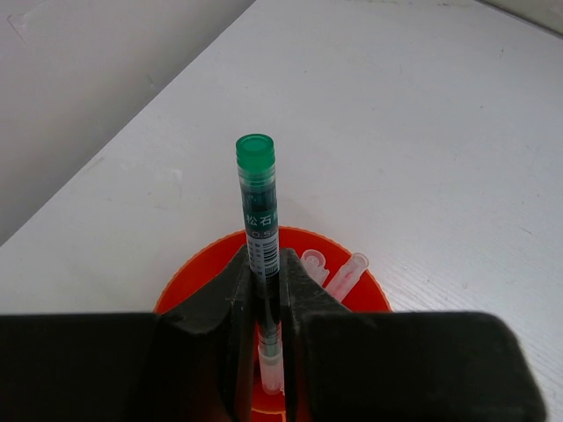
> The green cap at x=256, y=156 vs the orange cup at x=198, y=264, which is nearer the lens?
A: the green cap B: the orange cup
A
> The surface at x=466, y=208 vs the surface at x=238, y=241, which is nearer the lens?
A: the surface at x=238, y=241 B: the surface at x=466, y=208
A
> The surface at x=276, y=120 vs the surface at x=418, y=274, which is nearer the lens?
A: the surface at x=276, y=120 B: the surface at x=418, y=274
B
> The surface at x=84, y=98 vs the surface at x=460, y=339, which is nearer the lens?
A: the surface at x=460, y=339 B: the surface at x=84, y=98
A
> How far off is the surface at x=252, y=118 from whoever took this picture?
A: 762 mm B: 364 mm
B
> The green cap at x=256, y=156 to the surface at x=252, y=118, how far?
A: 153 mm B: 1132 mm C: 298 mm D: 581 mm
C
